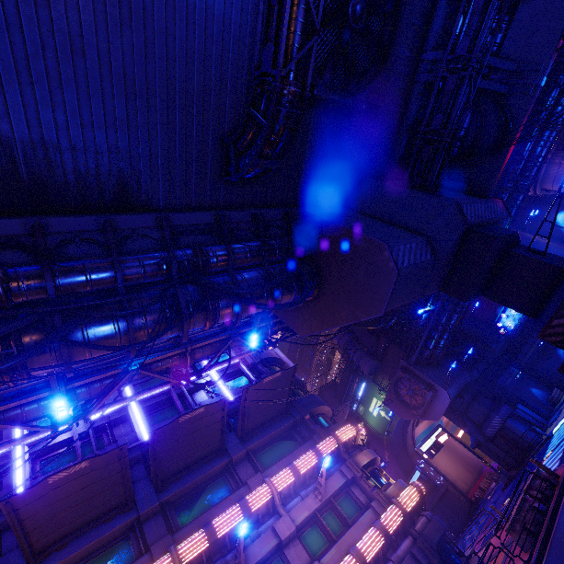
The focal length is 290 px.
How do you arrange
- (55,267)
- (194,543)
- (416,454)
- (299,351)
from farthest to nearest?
(299,351) > (416,454) > (194,543) > (55,267)

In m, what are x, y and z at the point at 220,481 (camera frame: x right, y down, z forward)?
(-3.48, 11.26, 16.65)

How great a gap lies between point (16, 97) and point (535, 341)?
1872 inches

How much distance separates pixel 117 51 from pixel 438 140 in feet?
38.0

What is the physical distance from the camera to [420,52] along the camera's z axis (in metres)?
13.3

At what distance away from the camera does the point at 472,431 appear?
33.2 meters

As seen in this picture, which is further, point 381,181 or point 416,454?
point 416,454

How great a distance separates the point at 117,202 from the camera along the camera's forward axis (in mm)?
8527

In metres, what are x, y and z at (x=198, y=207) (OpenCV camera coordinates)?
(-2.87, -2.56, 10.10)

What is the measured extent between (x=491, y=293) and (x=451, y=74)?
29.1ft

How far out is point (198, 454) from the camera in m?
16.4

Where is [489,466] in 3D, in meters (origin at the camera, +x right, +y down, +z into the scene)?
(21.21, 18.76, 29.96)

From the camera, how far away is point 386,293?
1019 cm

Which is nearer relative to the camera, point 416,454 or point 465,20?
point 465,20

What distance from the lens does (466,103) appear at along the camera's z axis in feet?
45.1

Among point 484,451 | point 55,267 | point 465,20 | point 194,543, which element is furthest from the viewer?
point 484,451

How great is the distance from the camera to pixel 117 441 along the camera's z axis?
17.1m

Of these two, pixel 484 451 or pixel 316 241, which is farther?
pixel 484 451

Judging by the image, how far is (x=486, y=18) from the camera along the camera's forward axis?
1025cm

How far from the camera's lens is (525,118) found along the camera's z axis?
1300cm

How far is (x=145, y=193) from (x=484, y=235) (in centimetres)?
1234

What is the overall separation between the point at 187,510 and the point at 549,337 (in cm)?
1807

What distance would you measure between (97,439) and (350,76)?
22.7 metres
